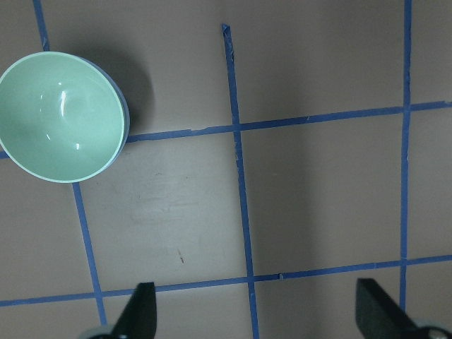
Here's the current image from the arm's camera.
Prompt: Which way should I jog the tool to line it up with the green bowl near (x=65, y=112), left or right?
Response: left

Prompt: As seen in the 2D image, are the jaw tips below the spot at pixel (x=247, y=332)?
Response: no

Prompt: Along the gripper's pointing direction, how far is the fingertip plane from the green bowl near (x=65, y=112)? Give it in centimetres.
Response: 29.2

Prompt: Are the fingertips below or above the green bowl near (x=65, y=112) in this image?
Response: below

